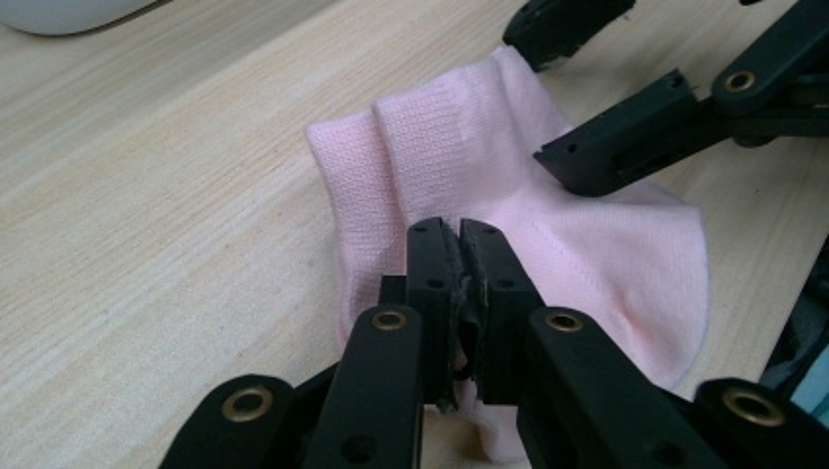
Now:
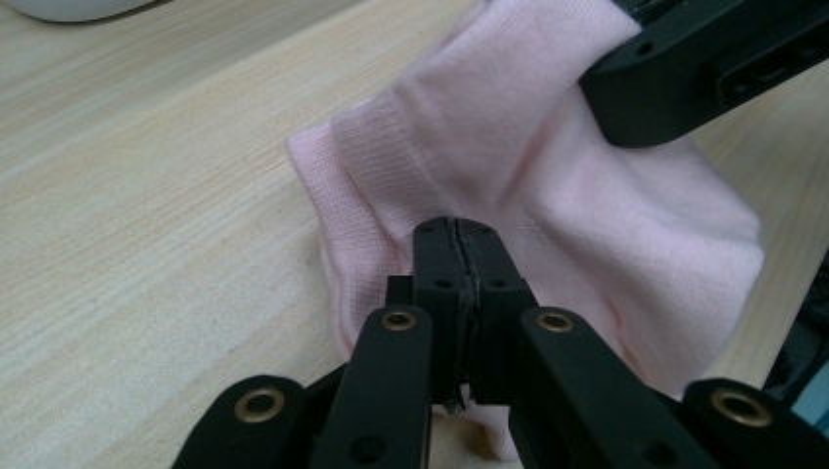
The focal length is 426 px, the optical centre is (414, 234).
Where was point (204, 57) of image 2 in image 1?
[196, 62]
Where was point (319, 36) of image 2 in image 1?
[310, 33]
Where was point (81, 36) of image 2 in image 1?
[74, 48]
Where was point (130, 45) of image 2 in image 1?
[122, 55]
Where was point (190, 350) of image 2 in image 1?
[200, 356]
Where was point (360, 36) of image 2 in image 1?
[351, 30]
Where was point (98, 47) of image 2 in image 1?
[92, 59]
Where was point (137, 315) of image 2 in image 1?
[147, 324]
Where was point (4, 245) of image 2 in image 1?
[16, 262]
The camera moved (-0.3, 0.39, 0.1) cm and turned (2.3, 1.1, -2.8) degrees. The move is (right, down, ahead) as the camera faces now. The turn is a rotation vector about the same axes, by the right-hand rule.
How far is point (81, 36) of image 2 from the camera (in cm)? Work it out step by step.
Match in image 1: (74, 48)
Lens distortion: small
With the camera's turn undone = (74, 48) rotated by (-2.3, -1.1, 2.8) degrees = (76, 49)
Parallax in y = 49 − 36 = 13 px
Pixels from centre = 49 − 234 = -185 px
Depth = (focal length × move down − pixels from centre × move ahead) / parallax = (426 × 0.39 − (-185) × 0.1) / 13 = (166.14 − (-18.5)) / 13 = 184.64 / 13 = 14.2 cm
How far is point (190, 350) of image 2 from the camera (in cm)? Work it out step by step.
Match in image 1: (200, 356)
Lens distortion: small
With the camera's turn undone = (200, 356) rotated by (-2.3, -1.1, 2.8) degrees = (181, 365)
Parallax in y = 365 − 350 = 15 px
Pixels from centre = 365 − 234 = 131 px
Depth = (focal length × move down − pixels from centre × move ahead) / parallax = (426 × 0.39 − 131 × 0.1) / 15 = (166.14 − 13.1) / 15 = 153.04 / 15 = 10.2 cm
